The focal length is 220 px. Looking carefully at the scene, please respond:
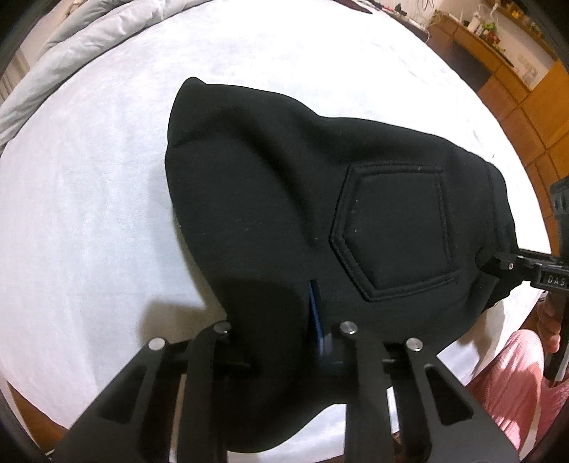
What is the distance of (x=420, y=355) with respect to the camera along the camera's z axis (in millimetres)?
60

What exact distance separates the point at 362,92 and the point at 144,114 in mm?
291

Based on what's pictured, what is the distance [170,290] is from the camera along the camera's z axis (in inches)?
5.55

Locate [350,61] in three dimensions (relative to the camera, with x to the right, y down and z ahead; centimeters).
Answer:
(11.7, -31.3, 28.8)

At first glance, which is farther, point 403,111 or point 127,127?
point 403,111

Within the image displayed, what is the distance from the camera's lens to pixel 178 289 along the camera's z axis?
142 millimetres

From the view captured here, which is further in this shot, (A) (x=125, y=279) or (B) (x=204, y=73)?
(B) (x=204, y=73)

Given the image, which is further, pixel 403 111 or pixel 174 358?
pixel 403 111

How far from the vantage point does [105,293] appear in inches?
5.08

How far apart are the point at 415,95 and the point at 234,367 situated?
444mm

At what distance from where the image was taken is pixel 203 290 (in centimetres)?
14.5

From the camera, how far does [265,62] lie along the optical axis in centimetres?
25.2

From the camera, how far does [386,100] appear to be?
253 mm

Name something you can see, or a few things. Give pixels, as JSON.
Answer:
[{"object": "bed", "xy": [88, 213]}, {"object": "black pants", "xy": [284, 185]}]

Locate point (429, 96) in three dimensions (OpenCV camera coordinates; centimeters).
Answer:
(28.5, -27.5, 29.4)

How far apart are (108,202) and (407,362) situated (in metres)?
0.239

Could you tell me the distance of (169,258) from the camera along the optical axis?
148mm

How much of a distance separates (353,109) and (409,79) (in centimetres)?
24.2
